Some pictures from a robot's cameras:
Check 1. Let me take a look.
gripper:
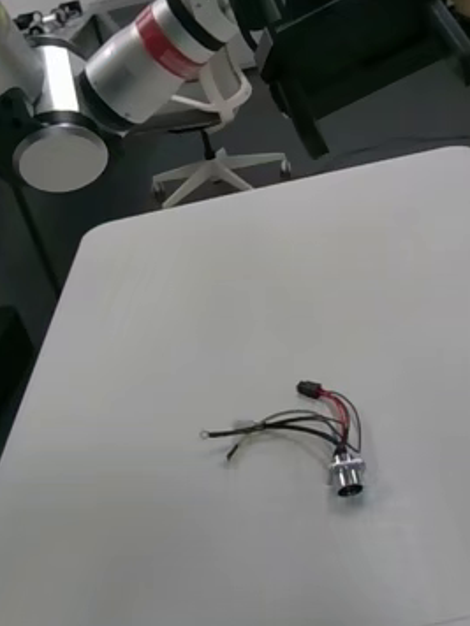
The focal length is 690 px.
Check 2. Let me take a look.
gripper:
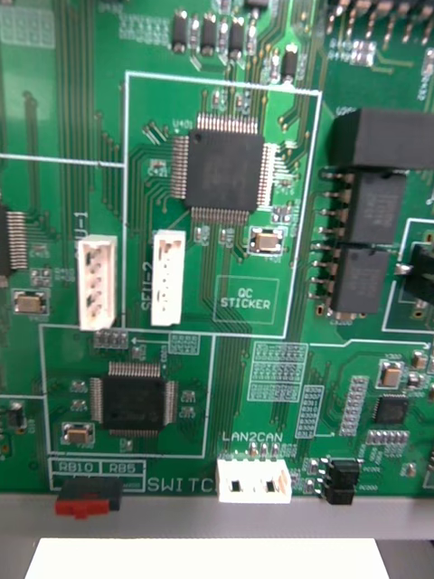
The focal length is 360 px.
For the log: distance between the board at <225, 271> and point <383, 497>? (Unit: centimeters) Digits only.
5.5

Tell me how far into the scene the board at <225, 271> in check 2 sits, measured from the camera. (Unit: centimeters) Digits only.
5.2

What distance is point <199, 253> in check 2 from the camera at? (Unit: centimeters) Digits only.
5.1

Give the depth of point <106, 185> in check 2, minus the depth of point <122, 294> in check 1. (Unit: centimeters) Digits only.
-103.0

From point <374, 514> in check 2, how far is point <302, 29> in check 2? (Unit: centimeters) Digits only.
8.3

